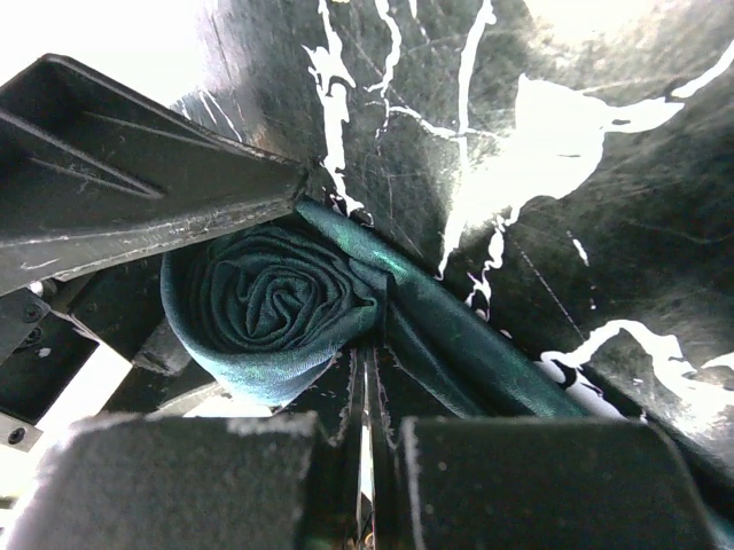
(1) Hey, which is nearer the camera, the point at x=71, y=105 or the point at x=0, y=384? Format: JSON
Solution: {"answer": "point at x=71, y=105"}
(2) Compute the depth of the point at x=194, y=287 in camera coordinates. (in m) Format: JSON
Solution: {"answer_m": 0.144}
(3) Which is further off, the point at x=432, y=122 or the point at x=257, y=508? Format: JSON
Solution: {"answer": "point at x=432, y=122"}
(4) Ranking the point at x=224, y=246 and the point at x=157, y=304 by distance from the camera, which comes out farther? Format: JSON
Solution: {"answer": "point at x=157, y=304"}
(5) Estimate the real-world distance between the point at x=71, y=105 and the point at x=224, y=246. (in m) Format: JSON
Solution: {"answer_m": 0.057}
